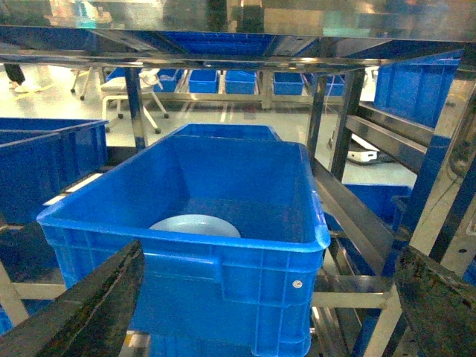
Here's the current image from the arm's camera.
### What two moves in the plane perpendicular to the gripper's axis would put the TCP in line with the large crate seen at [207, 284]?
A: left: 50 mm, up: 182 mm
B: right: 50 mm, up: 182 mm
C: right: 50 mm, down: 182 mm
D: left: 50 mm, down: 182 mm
D

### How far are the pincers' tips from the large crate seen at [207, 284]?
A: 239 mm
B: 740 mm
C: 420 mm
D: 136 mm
A

